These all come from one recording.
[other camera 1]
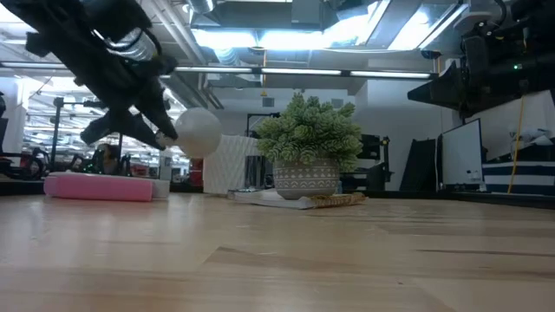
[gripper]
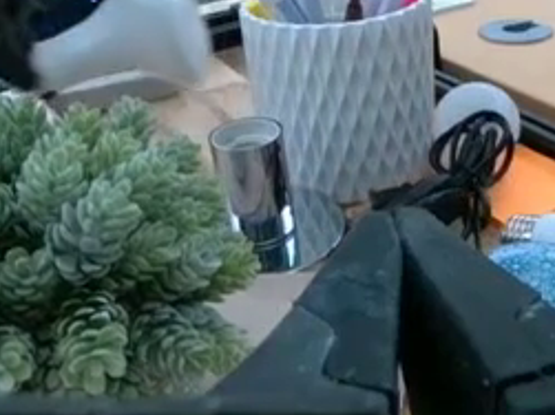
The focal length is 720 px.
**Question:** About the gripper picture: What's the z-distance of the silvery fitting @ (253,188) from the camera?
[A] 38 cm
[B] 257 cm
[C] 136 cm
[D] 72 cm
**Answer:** A

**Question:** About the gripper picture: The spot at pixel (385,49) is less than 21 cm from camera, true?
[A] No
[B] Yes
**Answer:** A

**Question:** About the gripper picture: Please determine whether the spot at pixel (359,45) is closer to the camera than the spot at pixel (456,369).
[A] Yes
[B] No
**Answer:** B

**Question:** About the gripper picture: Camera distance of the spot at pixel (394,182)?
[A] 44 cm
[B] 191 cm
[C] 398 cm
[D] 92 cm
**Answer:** A

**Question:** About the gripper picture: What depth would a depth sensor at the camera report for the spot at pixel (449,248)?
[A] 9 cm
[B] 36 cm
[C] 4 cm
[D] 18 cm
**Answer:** A

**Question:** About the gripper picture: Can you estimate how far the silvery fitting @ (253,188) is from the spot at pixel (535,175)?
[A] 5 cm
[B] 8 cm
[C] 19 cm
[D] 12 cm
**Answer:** C

